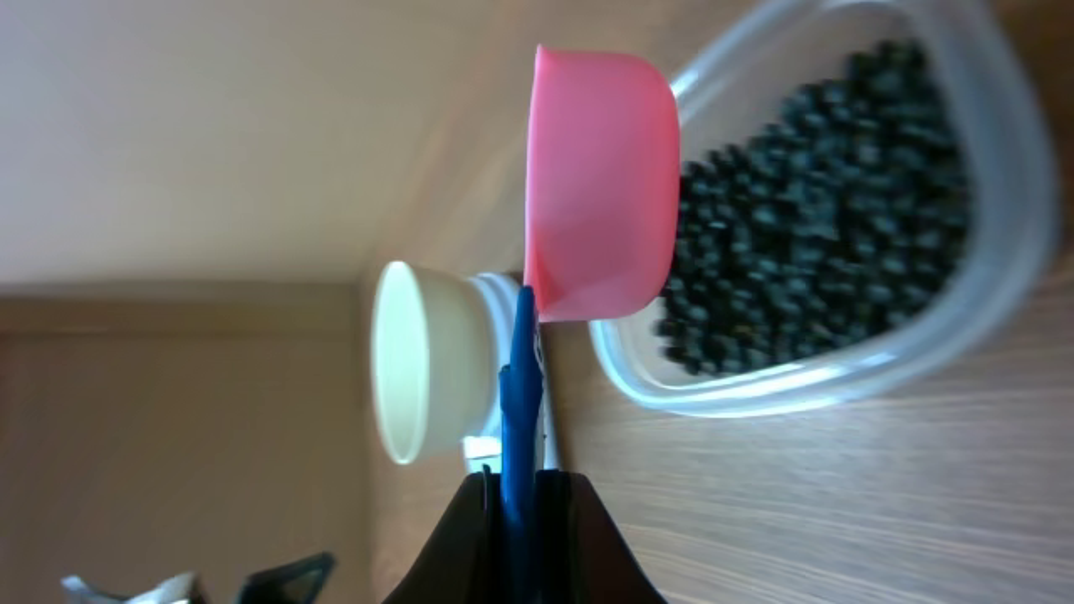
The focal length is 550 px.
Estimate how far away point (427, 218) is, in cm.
72.9
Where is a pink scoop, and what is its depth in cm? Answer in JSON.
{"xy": [601, 158], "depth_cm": 12.6}
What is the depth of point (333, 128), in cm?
67.4
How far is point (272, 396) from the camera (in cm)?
110.1
